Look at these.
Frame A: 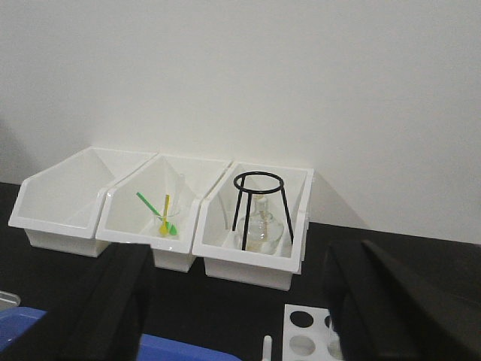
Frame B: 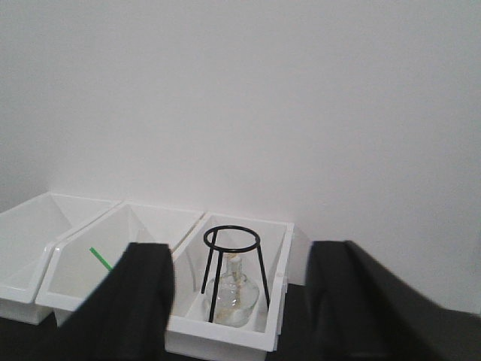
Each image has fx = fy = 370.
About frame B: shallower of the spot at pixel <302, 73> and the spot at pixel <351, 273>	spot at pixel <351, 273>
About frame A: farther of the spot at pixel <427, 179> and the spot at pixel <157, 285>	spot at pixel <427, 179>
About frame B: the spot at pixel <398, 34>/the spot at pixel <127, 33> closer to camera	spot at pixel <398, 34>
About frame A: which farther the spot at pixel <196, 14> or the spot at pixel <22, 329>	spot at pixel <196, 14>
